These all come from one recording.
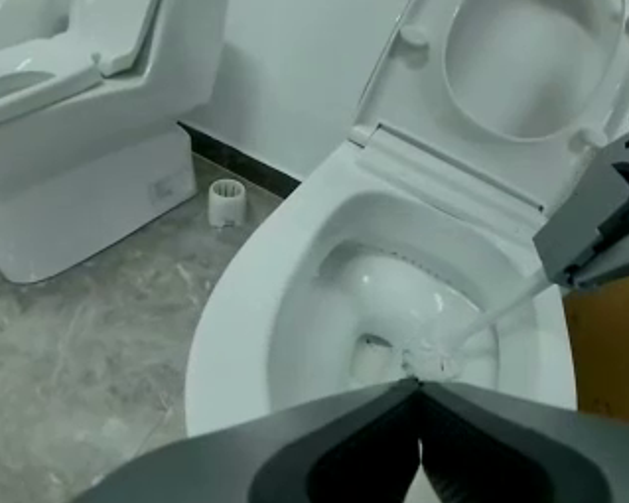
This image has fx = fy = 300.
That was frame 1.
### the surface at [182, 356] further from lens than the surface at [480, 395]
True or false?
true

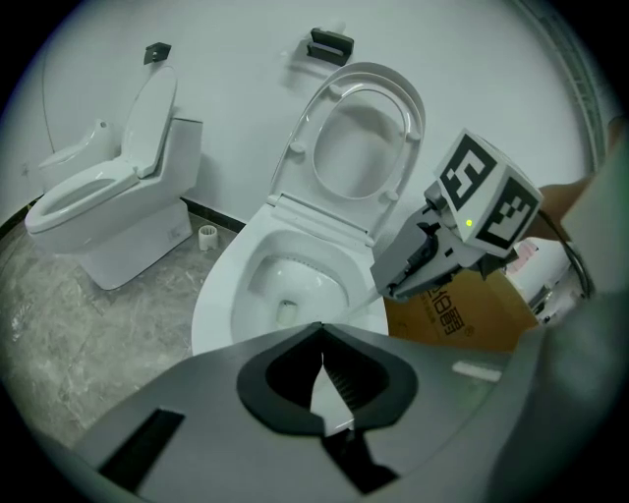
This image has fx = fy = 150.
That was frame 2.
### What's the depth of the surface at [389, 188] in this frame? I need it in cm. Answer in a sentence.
That's 40.3 centimeters.

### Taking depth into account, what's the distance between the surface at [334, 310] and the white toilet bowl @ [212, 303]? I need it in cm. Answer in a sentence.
That's roughly 35.8 centimeters.

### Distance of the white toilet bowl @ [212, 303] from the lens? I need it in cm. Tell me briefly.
Around 17.1 centimeters.

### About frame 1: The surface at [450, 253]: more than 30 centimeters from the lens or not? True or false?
true

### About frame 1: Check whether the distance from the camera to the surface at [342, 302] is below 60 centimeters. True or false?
true

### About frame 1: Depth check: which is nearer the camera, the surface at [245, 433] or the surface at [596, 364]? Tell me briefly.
Looks like the surface at [245, 433].

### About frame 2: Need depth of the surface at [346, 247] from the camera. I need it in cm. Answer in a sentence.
I'd say 43.5 centimeters.

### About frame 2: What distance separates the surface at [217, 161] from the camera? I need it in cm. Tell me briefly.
Roughly 65.8 centimeters.

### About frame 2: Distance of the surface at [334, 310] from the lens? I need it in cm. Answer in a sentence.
That's 44.5 centimeters.

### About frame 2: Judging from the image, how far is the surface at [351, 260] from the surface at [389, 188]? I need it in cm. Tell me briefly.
approx 24.7 centimeters

